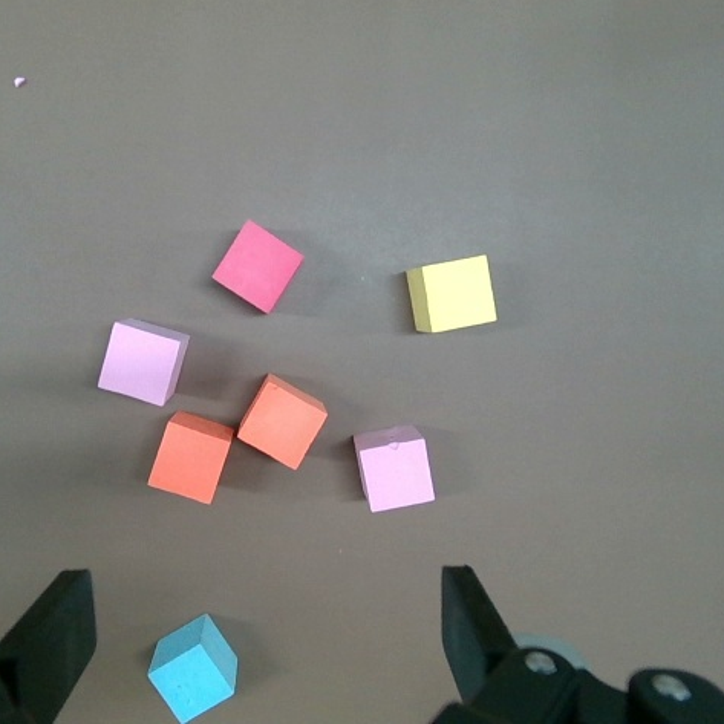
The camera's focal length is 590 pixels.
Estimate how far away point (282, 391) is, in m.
0.525
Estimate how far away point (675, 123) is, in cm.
56.7
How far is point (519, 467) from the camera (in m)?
0.599
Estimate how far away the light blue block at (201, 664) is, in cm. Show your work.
Physical size ≈ 7.5 cm
Endpoints: (158, 690), (229, 648)
Size in the image = √((229 - 158)² + (690 - 648)²) = 82 px
Distance = focal length · physical size / size in the image = 590 · 7.5 / 82 = 54.0 cm
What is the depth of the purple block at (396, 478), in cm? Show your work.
Physical size ≈ 7.2 cm
Endpoints: (387, 429), (402, 506)
Size in the image = √((402 - 387)² + (506 - 429)²) = 78 px
Distance = focal length · physical size / size in the image = 590 · 7.2 / 78 = 54.5 cm
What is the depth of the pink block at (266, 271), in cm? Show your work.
Physical size ≈ 5.8 cm
Endpoints: (230, 248), (287, 285)
Size in the image = √((287 - 230)² + (285 - 248)²) = 68 px
Distance = focal length · physical size / size in the image = 590 · 5.8 / 68 = 50.3 cm
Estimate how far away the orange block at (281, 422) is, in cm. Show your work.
Physical size ≈ 6.3 cm
Endpoints: (265, 452), (300, 390)
Size in the image = √((300 - 265)² + (452 - 390)²) = 71 px
Distance = focal length · physical size / size in the image = 590 · 6.3 / 71 = 52.4 cm
